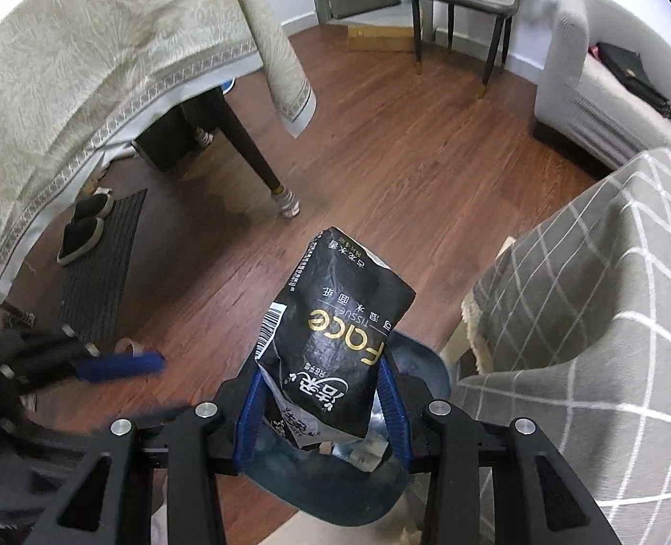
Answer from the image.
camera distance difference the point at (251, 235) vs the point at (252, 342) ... 5.0 inches
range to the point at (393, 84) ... 40.4 inches
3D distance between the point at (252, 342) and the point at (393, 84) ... 43.1 inches
